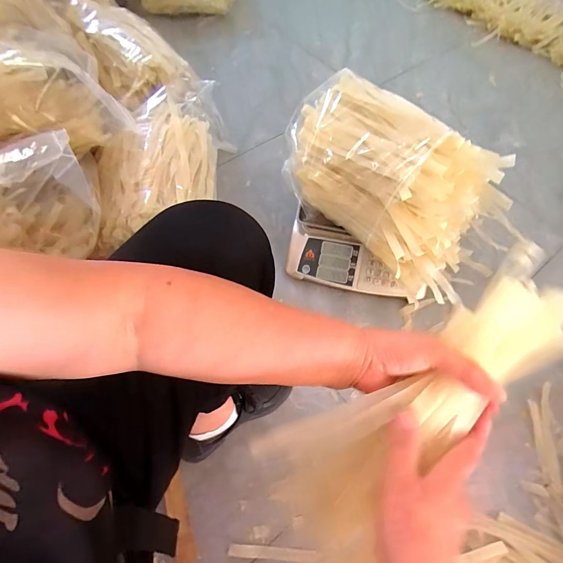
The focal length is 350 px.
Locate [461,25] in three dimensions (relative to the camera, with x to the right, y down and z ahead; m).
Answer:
(0.757, -1.079, 1.481)

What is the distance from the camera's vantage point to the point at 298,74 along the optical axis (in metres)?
1.32

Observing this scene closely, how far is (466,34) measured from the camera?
1462 millimetres

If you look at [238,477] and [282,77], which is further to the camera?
[282,77]

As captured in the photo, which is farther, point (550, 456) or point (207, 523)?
point (550, 456)

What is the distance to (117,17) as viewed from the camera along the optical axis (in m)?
0.93

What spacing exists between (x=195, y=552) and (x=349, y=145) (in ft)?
2.52

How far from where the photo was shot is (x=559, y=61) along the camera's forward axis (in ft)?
4.46

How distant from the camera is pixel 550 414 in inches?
29.28

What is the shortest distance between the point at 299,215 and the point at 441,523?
66.8 centimetres

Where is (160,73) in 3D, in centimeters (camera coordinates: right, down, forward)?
(-29.9, -51.6, 87.1)

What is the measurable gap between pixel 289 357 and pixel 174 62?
892 mm

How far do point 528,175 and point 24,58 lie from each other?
4.270ft

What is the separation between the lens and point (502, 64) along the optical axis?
1376mm

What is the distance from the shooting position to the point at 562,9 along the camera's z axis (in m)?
1.46

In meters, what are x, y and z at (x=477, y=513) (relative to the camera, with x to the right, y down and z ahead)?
(0.358, 0.423, 0.641)

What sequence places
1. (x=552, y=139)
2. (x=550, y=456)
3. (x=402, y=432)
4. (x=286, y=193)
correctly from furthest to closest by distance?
1. (x=552, y=139)
2. (x=286, y=193)
3. (x=550, y=456)
4. (x=402, y=432)

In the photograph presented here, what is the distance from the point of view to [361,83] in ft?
2.31

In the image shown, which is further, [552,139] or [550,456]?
[552,139]

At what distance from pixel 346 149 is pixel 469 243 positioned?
1.182ft

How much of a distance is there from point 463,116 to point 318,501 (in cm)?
133.0

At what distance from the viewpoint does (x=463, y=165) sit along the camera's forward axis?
0.60 m

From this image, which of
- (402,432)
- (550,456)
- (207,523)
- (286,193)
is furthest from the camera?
(286,193)
